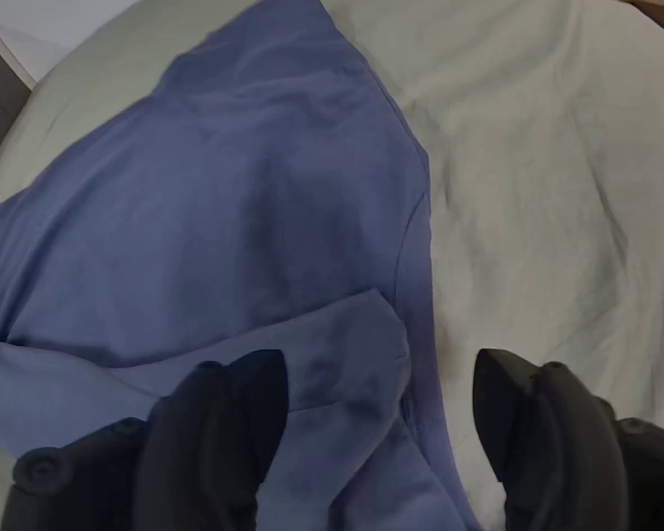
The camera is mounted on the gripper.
At what distance from the camera does pixel 499,393 appear in millimeters? Use a full sentence.
The distance from the camera to pixel 499,393 is 100 millimetres.
How far do you reckon pixel 652,194 is from pixel 434,357 in millimeters? Use a full sentence.
The actual distance between pixel 652,194 and pixel 434,357 is close to 173 millimetres.
Can you measure pixel 219,349 to pixel 481,8 in millimeters? Use a full sentence.
Between pixel 219,349 and pixel 481,8, the distance is 368 millimetres.
Find the depth of pixel 481,8. (in millimeters) Use a full sentence.
The depth of pixel 481,8 is 213 millimetres.
